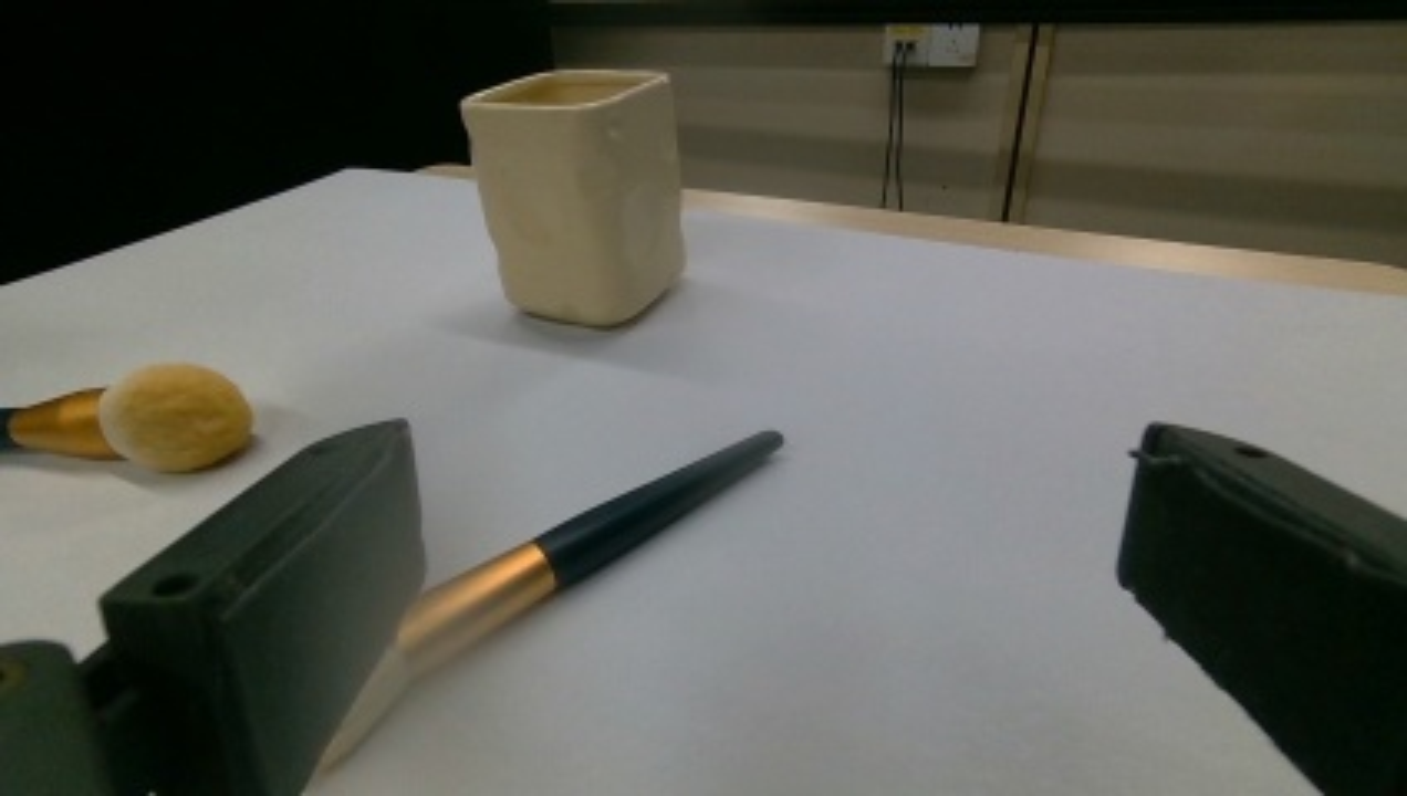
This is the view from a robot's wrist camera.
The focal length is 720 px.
**Question:** How long would the cup be if I held it up to a ruler? Answer in centimeters.
**Answer:** Maybe 14.0 centimeters.

**Question:** narrower than 5 centimeters, the cup?
**Answer:** no

**Question:** Depth estimate for the cup, please. Answer in centimeters.
**Answer:** About 32.0 centimeters.

